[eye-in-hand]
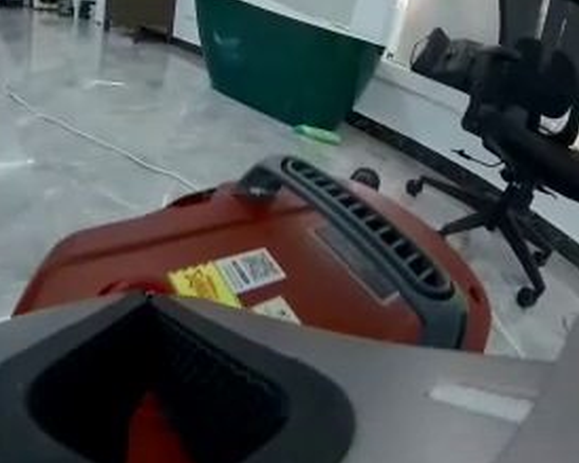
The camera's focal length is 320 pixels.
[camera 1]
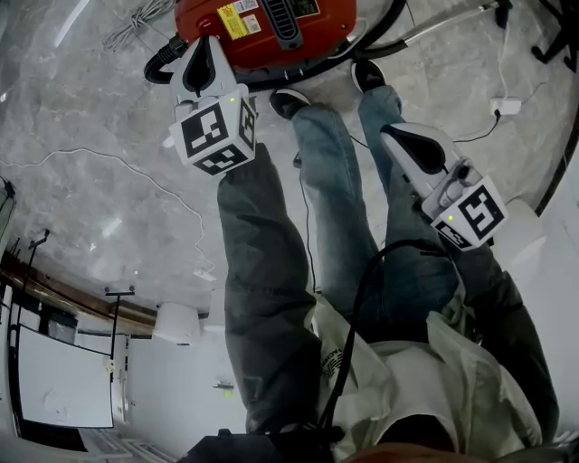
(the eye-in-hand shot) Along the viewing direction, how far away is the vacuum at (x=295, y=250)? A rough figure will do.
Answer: 0.2 metres
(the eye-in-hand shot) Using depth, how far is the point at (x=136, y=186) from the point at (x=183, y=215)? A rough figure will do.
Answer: 0.8 metres
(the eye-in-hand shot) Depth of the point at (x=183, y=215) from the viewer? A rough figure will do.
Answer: 0.2 metres
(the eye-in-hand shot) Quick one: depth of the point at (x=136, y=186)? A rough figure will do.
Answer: 0.8 metres
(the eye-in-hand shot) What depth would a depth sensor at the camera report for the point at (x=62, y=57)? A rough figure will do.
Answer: 1.5 metres
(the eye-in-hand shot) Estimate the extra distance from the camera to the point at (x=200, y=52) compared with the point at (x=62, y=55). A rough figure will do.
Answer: 1.1 metres
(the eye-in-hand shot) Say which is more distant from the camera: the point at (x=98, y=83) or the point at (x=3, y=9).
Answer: The point at (x=3, y=9)
